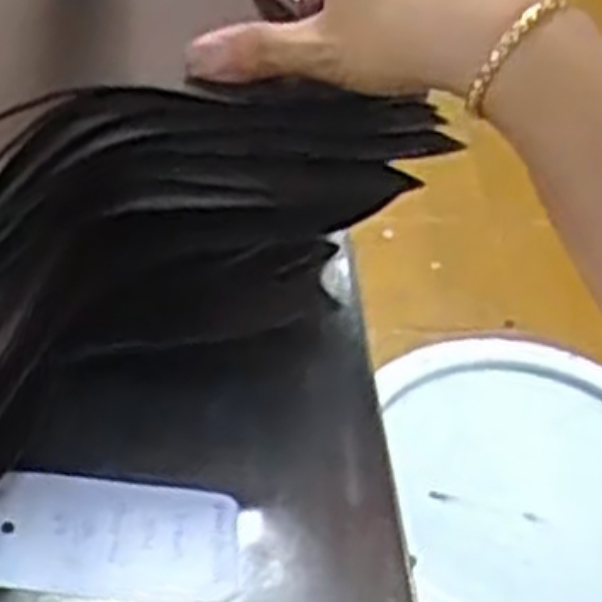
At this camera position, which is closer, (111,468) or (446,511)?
(111,468)

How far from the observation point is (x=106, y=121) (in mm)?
466

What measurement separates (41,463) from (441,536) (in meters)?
0.540

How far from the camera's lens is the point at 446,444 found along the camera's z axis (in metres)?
1.035

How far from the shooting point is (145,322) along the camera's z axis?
487 mm

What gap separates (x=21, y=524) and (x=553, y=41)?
10.09 inches

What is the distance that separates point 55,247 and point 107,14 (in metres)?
0.135

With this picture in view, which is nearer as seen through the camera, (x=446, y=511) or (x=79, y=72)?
(x=79, y=72)

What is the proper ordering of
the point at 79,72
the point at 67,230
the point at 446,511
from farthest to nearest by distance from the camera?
the point at 446,511, the point at 79,72, the point at 67,230

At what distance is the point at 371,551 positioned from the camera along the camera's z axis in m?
0.491

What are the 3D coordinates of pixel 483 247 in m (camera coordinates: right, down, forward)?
(0.220, -0.063, 1.604)

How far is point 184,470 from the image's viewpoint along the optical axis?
50.8 centimetres

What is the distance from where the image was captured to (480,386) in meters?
1.073

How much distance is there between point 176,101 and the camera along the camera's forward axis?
1.561ft

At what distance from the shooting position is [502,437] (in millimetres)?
1049

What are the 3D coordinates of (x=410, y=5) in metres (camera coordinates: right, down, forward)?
(0.035, -0.096, 0.435)

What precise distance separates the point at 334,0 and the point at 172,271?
114mm

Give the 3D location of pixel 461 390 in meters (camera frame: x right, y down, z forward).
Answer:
(0.131, 0.075, 1.067)

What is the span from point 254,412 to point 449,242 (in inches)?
42.72

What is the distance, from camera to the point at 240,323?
1.693 ft

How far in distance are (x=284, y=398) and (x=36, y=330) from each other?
0.448ft

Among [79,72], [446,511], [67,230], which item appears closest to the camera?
[67,230]

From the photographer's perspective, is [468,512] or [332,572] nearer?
[332,572]
